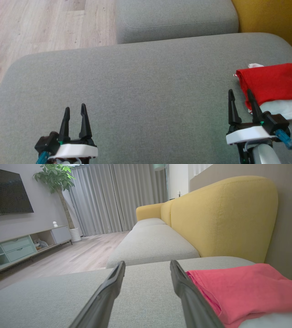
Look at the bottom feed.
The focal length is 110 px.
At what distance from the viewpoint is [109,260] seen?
0.673m

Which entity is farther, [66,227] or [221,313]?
[66,227]

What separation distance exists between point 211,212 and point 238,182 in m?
0.153

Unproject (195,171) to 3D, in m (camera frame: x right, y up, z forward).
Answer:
(0.662, 1.126, 1.474)

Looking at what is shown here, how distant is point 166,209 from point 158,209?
3.180 ft

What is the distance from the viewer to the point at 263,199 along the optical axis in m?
0.453

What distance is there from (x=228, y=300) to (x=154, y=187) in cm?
371.3

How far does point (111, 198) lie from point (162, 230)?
2.947m

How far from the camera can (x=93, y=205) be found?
3.467m

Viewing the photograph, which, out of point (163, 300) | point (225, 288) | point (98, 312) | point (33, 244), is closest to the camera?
point (98, 312)

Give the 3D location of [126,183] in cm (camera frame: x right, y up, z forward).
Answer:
(-59.0, 209.9, 323.9)

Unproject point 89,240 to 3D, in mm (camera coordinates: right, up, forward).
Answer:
(-1509, 377, 2986)

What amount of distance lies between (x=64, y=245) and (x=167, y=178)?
3.292 meters

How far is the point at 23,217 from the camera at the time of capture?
2.032m

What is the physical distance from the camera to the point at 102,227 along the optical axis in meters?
3.713

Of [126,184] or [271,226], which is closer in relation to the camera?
[271,226]

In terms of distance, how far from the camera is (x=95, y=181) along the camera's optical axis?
324.0 centimetres

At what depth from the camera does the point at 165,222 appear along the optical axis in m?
1.909

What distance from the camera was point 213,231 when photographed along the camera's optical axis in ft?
1.790

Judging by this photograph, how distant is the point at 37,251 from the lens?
6.333 ft

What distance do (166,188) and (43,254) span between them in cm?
353.4

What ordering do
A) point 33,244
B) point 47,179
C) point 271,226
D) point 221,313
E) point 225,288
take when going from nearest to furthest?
point 221,313, point 225,288, point 271,226, point 33,244, point 47,179

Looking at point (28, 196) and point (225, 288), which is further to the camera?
point (28, 196)
